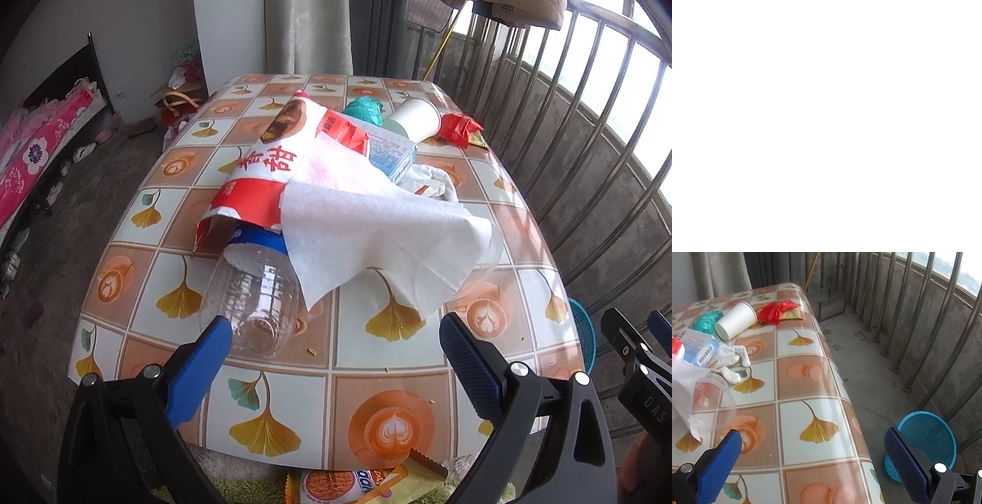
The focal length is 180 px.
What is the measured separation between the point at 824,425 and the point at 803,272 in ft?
5.374

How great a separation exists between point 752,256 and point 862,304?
2.900ft

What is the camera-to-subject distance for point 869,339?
1.228 metres

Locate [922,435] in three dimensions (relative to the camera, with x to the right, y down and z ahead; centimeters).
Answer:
(38.3, 21.9, 60.7)

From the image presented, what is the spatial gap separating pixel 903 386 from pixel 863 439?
78.3cm

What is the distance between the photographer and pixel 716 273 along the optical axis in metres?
0.727

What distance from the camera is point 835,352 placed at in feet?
3.608

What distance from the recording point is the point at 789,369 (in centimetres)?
29.5

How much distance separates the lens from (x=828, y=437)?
0.216m

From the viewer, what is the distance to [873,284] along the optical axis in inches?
43.84

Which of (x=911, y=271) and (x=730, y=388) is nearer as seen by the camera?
(x=730, y=388)

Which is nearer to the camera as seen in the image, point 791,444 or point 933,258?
point 791,444

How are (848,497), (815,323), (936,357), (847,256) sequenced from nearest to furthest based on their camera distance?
(848,497) → (815,323) → (936,357) → (847,256)

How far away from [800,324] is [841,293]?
1.280 m

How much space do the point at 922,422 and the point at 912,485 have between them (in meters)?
0.604

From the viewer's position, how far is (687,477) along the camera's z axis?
1.96 inches

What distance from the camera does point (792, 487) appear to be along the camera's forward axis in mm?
168

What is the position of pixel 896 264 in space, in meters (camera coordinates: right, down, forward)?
(0.440, -0.698, 0.878)

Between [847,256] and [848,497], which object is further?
[847,256]

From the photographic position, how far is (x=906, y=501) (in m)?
0.527

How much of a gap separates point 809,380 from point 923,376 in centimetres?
88.1

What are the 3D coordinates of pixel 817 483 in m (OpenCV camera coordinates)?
(-0.008, 0.117, 0.175)

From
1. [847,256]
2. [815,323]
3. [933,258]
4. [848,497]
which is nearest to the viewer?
[848,497]
